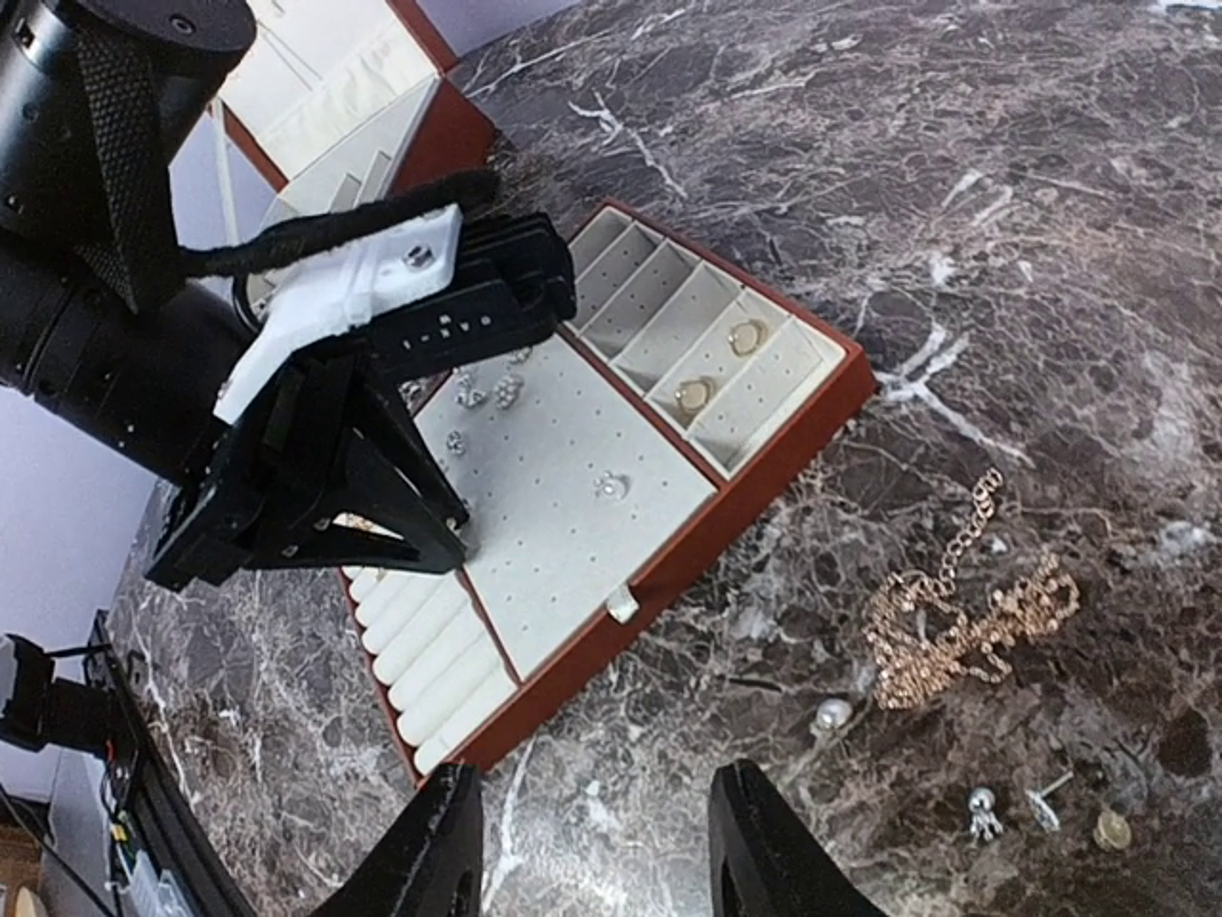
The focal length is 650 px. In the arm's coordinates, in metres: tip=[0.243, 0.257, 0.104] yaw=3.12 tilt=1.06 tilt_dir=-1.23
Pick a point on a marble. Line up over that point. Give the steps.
Marble: at (982, 182)
Spot straight below the gripper: (783, 784)
Offset right in the picture: about 0.114 m
Offset up in the picture: about 0.189 m
Picture right, in the arm's axes = (cos(yaw), sin(yaw)) = (cos(3.12), sin(3.12)) = (-1.000, 0.022)
Picture up, in the arm's axes = (-sin(yaw), cos(yaw)) = (-0.022, -1.000)
Move = offset right * picture right + offset up * picture up = 0.114 * (-1.000, 0.022) + 0.189 * (-0.022, -1.000) = (-0.118, -0.186) m
New position = tip + move = (0.243, 0.257) + (-0.118, -0.186) = (0.125, 0.071) m
Length of the move = sqrt((-0.118)^2 + (-0.186)^2) = 0.220 m
Already lined up (within 0.02 m)? 0.220 >= 0.02, so no
